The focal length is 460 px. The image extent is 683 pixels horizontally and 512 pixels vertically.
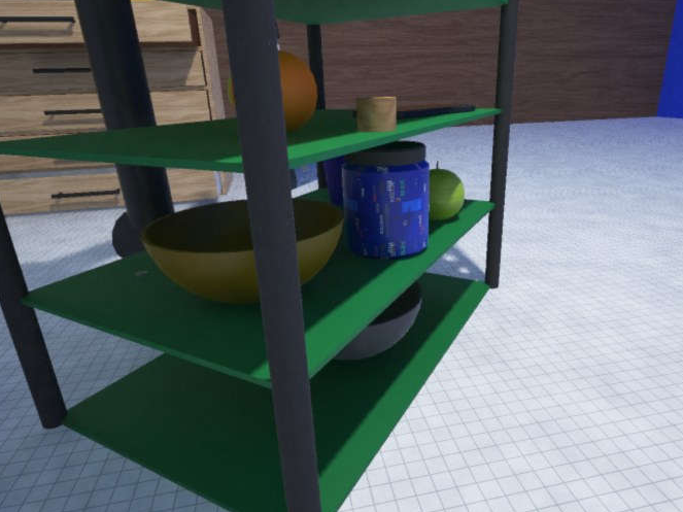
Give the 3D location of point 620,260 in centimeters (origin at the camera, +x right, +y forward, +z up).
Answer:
(49.3, 76.9, -0.8)

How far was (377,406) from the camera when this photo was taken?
1.471 feet

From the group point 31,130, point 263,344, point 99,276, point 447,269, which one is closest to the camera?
point 263,344

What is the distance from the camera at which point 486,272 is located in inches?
27.19

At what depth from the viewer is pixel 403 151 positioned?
0.42 m

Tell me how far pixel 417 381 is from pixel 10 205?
4.097 ft

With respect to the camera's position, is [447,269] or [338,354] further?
[447,269]

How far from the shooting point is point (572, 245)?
0.85 m

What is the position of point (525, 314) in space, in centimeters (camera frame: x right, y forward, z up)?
(25.4, 60.9, -8.1)

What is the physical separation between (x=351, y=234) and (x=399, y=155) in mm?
94

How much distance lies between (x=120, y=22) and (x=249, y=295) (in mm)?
368

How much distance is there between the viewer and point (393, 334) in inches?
19.03

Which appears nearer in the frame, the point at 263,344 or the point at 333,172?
the point at 263,344

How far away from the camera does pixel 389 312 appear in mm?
589

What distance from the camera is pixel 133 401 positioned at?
1.596 feet

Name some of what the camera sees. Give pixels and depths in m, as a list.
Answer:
- bowl (234,235): 0.464 m
- phone (430,110): 0.510 m
- jar (386,200): 0.431 m
- cylinder (376,114): 0.356 m

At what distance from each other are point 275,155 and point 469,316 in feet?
1.51

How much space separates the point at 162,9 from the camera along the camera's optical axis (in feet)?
3.68
